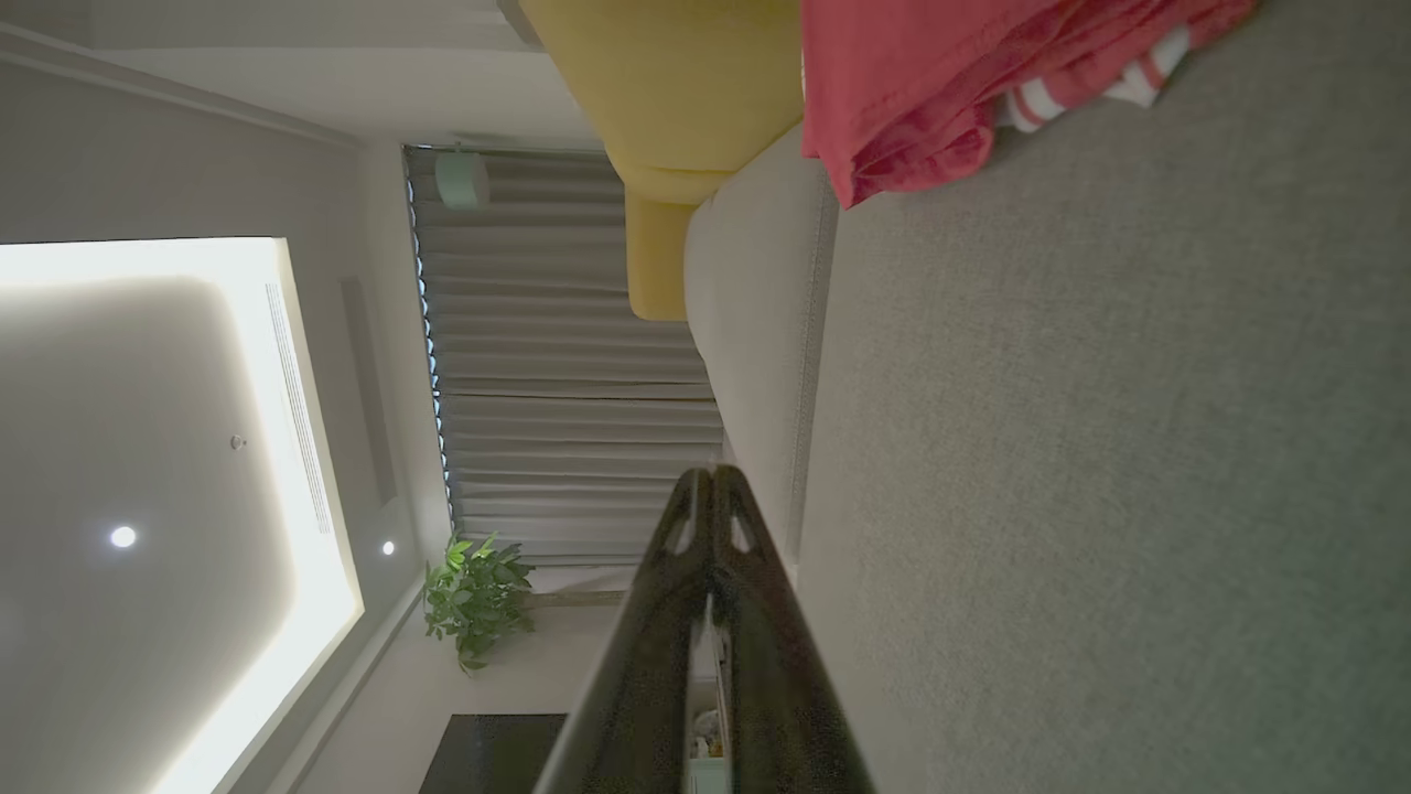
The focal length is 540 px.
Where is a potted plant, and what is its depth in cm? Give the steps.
Position in the image: (474, 597)
Edges: (476, 670), (478, 542)
Apparent size = √((478 - 476)² + (670 - 542)²) = 128 px
True size ≈ 79.5 cm
Depth = focal length · true size / apparent size = 540 · 79.5 / 128 = 335.4 cm
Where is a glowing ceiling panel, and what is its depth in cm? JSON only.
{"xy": [142, 441], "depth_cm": 206.1}
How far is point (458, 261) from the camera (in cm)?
345.9
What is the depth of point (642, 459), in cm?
401.5
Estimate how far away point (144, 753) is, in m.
2.057
